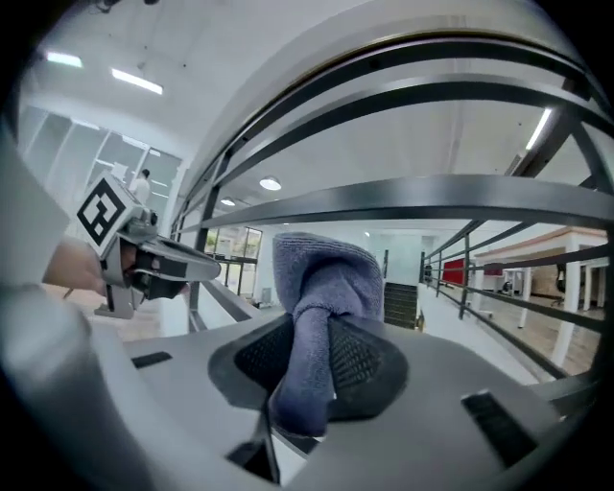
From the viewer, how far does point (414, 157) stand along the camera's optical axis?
3.243m

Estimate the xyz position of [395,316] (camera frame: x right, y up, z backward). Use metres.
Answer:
(2.699, -2.325, -3.783)

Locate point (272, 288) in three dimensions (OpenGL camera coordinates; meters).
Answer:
(-2.250, -2.988, -8.917)

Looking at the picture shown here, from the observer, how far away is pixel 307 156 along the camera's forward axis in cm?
425.5

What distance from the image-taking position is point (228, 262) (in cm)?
716.0

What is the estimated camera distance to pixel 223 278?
6.863 m

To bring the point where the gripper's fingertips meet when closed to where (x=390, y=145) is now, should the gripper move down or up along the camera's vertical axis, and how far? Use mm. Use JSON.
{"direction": "up", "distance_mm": 2601}

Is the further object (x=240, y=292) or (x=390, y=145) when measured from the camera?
(x=240, y=292)

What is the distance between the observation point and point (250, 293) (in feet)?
26.516

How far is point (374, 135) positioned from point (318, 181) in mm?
2933

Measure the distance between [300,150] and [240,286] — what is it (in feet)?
24.190

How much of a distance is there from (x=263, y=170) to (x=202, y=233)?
5.394 meters

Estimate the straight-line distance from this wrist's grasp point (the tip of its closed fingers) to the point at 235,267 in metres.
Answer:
8.478

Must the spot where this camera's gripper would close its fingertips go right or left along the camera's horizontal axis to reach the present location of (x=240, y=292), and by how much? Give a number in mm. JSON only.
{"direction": "left", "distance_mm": 3839}

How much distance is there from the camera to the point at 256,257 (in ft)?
27.914

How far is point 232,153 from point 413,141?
168.13 inches

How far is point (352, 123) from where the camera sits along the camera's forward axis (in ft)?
9.110

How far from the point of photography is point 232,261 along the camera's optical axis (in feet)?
23.975

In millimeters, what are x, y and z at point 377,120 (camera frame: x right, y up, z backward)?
(1560, 2729, -2512)

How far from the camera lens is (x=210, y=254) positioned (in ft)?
21.154

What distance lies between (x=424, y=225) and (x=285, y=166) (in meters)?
5.894

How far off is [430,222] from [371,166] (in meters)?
3.351
